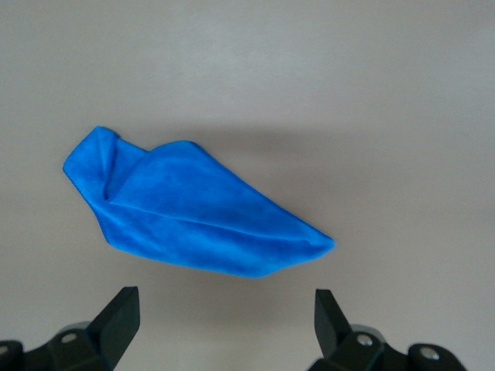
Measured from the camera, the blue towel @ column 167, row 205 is 39.0 cm away.
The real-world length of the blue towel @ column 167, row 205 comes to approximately 32.6 cm.
